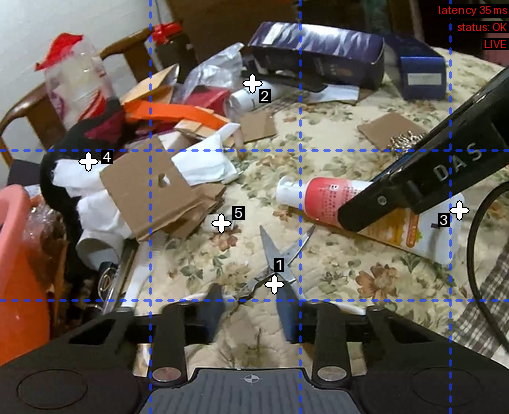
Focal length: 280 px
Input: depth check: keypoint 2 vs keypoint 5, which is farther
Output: Keypoint 2
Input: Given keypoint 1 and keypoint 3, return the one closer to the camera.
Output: Keypoint 3
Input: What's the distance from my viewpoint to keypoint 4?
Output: 20.5 centimetres
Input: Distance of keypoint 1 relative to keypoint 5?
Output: 6.9 centimetres
